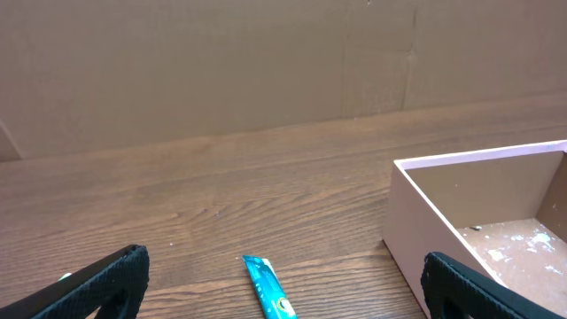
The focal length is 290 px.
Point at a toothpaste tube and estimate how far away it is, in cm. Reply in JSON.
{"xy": [276, 306], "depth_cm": 24.1}
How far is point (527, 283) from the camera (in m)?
0.264
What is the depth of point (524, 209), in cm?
32.4
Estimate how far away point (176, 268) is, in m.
0.309
